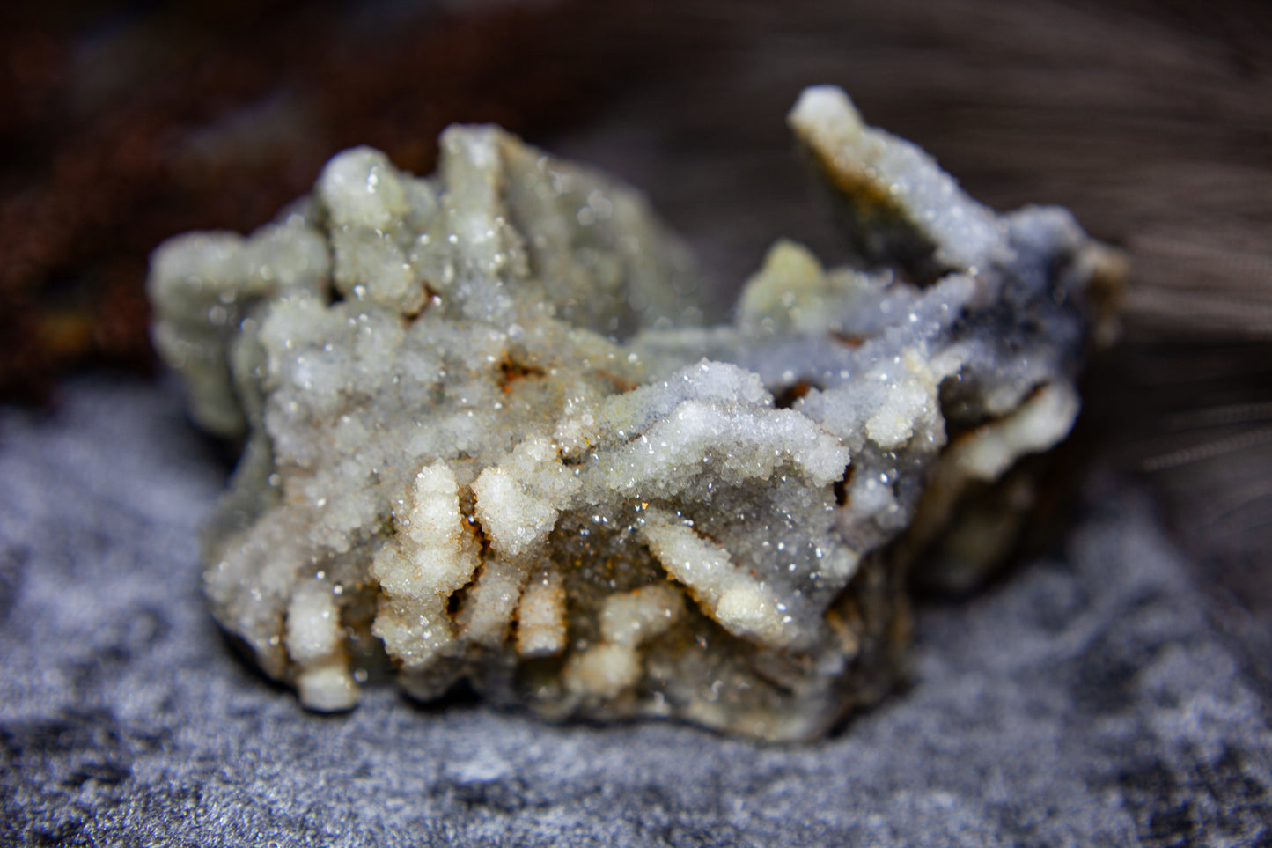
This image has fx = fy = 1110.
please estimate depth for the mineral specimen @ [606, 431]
About 8.5 cm from the camera.

